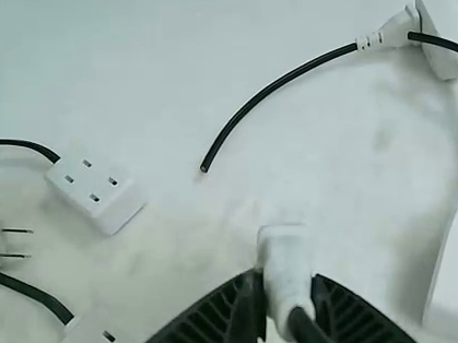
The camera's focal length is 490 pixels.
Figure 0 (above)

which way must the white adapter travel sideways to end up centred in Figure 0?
Right

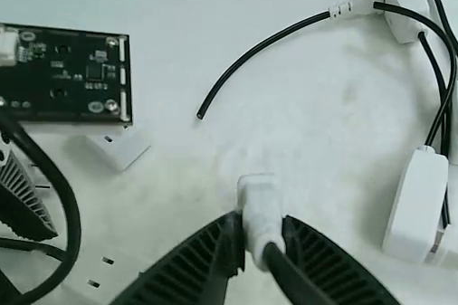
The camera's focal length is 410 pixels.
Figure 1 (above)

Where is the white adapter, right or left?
Right

